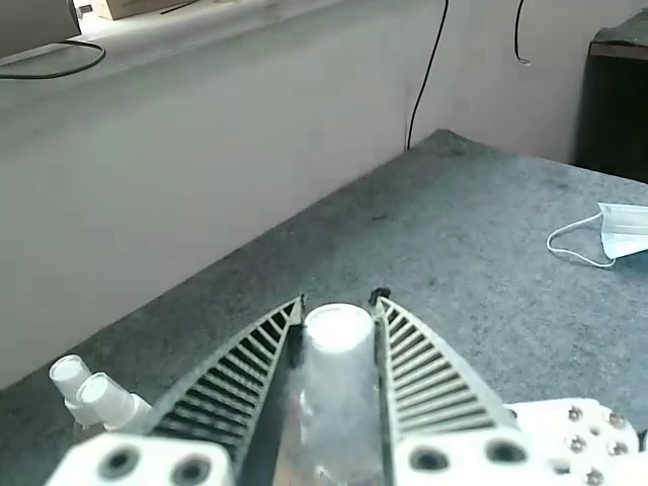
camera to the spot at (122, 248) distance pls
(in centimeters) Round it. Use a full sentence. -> The spot at (122, 248) lies at roughly 47 centimeters from the camera.
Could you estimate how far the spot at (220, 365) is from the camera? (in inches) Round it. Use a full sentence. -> From the viewpoint of this photo, the spot at (220, 365) is 4 inches away.
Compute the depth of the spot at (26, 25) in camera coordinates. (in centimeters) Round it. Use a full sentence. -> Measured from the camera, the spot at (26, 25) is 31 centimeters away.
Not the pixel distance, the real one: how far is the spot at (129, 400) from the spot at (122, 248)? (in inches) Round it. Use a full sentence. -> The actual distance between the spot at (129, 400) and the spot at (122, 248) is close to 10 inches.
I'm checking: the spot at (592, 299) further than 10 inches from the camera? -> yes
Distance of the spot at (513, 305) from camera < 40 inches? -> yes
